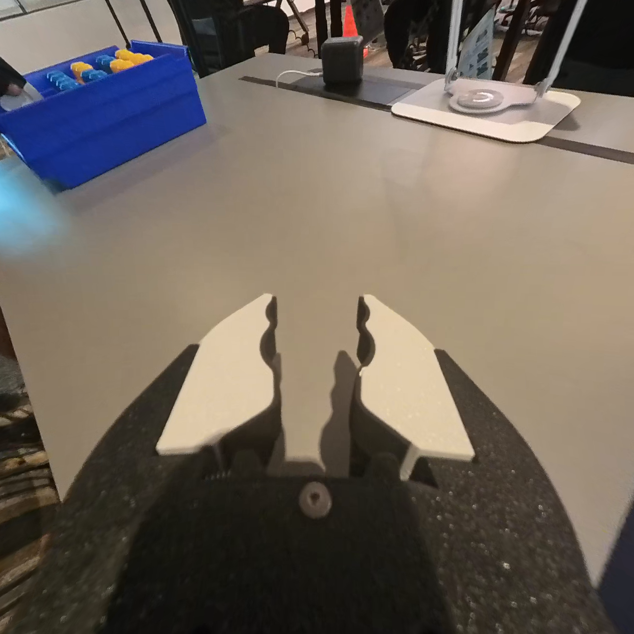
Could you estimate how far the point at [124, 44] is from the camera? 3.606 m or so.
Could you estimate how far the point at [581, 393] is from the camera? 0.171 m or so.
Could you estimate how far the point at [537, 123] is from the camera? 0.356 m or so.
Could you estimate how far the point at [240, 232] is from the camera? 0.308 m or so.
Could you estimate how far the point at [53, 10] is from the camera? 3.118 m or so.
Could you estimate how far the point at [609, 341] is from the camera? 0.187 m or so.
